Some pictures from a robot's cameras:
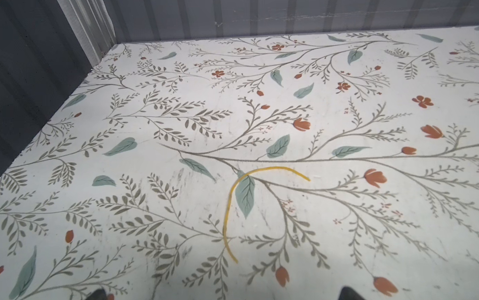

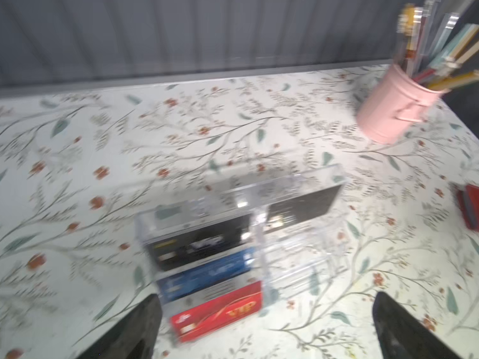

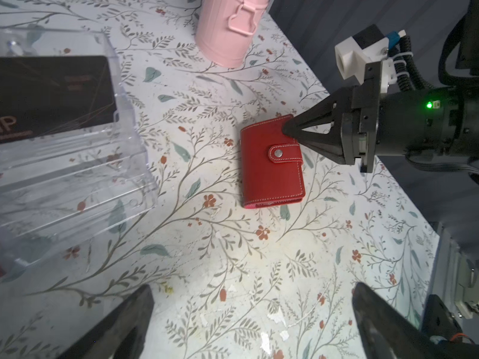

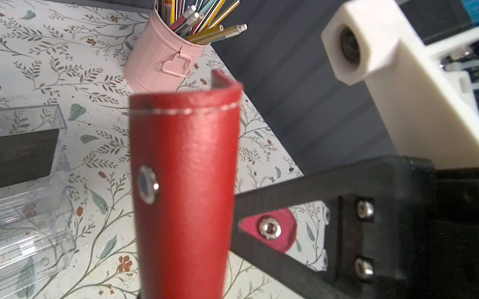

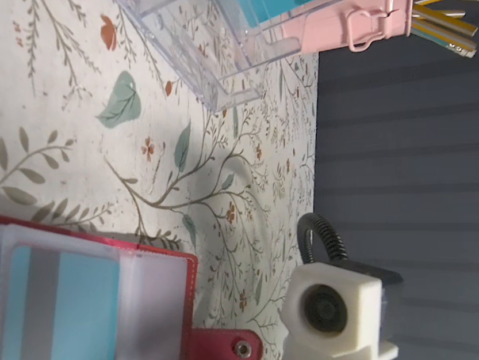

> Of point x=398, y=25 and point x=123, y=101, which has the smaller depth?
point x=123, y=101
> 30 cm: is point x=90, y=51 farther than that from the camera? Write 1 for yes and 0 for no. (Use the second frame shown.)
1
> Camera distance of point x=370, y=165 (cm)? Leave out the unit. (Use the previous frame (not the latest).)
13.0
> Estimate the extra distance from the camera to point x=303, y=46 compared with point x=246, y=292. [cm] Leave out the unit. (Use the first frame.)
19.3
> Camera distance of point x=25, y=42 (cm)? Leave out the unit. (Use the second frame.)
34.1
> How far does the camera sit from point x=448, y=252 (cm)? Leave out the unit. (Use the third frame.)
40.9
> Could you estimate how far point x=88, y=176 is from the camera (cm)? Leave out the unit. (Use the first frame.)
19.6
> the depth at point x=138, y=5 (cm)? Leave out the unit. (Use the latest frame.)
17.2
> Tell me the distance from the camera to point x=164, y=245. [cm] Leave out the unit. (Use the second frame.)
18.0
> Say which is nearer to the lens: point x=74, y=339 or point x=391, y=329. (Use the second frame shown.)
point x=391, y=329
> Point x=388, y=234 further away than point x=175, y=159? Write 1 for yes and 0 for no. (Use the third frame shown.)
1
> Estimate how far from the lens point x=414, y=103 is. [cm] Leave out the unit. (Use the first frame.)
23.6
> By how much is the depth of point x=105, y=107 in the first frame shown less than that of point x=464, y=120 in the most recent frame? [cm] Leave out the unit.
45.0
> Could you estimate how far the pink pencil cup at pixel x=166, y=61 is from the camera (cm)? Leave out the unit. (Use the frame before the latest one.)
39.1
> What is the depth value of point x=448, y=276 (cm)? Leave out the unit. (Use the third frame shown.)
37.2
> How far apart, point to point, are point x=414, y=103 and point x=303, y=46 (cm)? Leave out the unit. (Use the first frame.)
15.0
